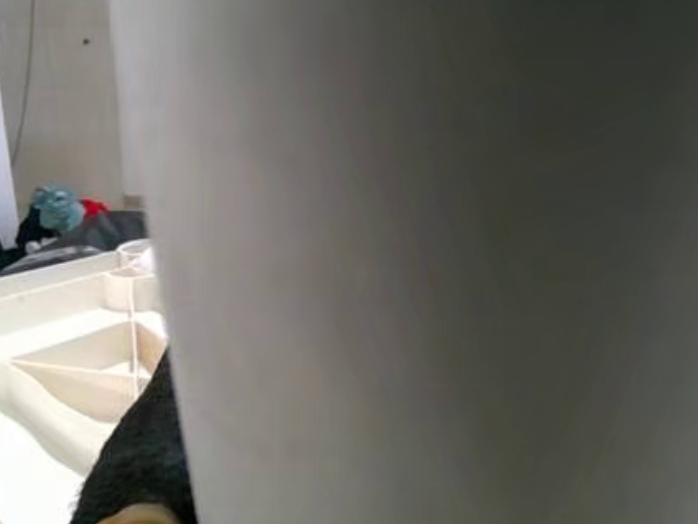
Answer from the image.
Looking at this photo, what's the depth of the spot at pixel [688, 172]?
5 cm.

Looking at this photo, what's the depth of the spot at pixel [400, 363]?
6 cm.

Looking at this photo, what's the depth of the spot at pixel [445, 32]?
5 cm.

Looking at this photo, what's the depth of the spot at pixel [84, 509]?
7 cm.

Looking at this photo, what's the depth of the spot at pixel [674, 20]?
5 cm.

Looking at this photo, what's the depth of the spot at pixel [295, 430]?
6 cm.

